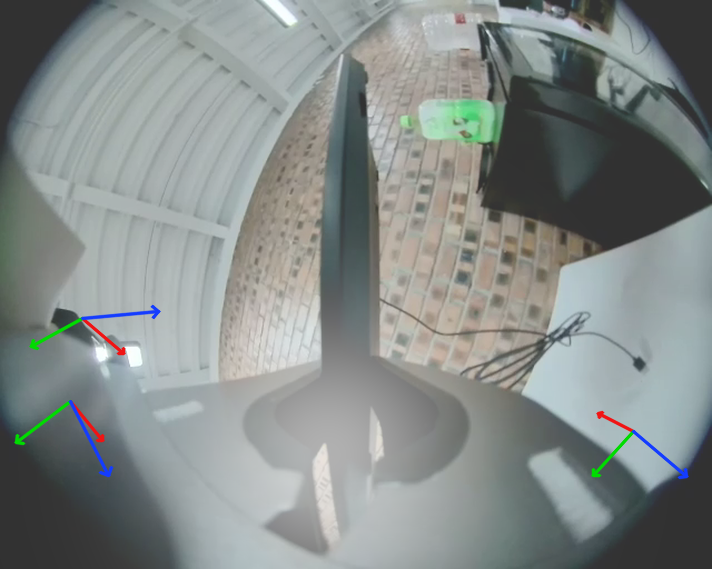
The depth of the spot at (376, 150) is 0.63 m.
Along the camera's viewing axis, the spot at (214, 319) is 1.17 m out.
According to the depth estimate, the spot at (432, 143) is 0.53 m from the camera.
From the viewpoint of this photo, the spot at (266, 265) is 0.86 m away.
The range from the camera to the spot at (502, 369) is 0.36 m.
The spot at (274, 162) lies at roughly 1.00 m from the camera.
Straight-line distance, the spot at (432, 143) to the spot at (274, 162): 1.06 m.
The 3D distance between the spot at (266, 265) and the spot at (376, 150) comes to 0.80 m.
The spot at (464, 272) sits 0.45 m from the camera.
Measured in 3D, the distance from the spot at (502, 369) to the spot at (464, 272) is 0.31 m.
